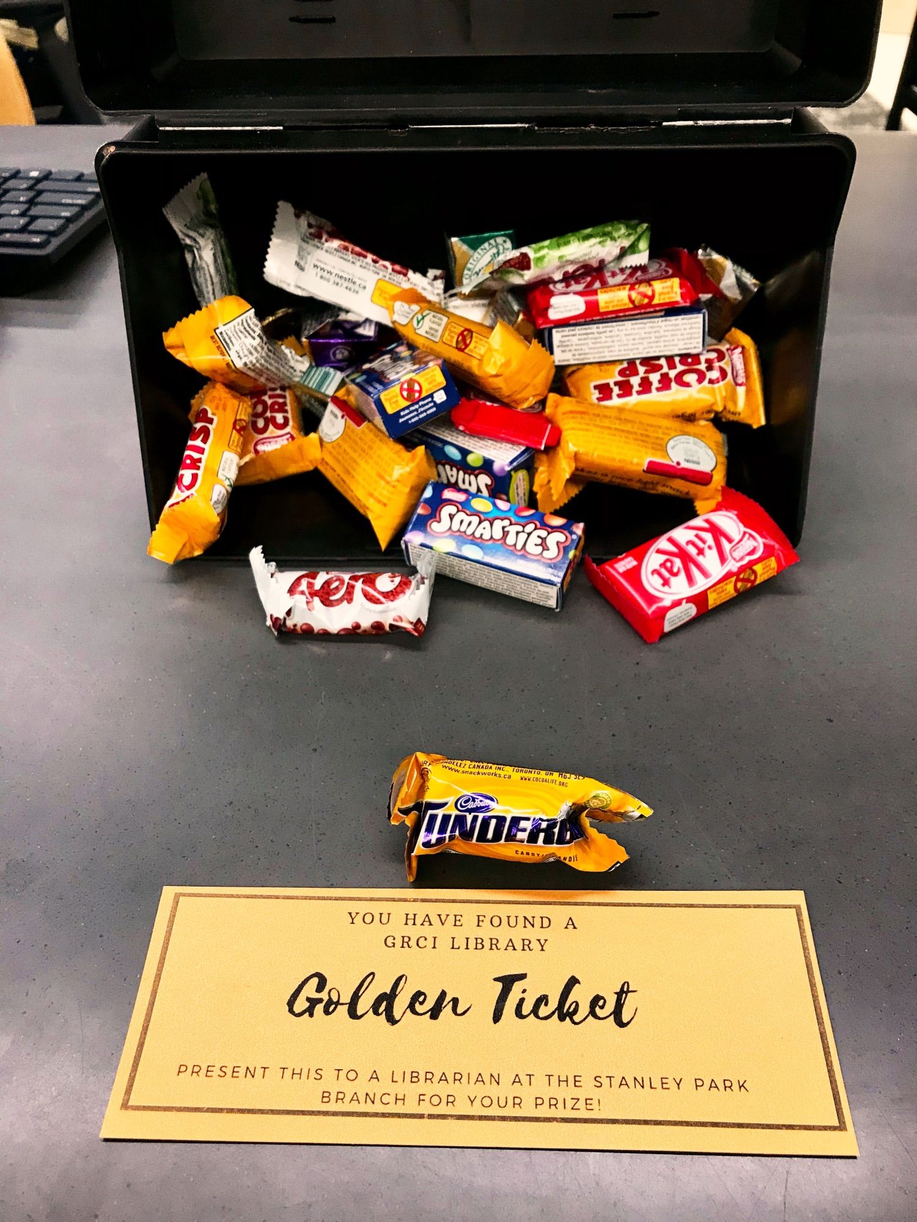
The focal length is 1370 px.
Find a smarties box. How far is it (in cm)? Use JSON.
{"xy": [495, 544], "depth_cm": 44.8}
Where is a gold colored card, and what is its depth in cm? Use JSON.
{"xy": [480, 1021], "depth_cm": 35.1}
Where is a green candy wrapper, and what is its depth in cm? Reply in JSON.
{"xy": [570, 255], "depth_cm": 46.5}
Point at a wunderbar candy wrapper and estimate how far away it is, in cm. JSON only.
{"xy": [506, 812], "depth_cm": 37.1}
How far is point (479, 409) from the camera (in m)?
0.47
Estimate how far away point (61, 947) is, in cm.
36.7
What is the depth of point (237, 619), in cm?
44.7
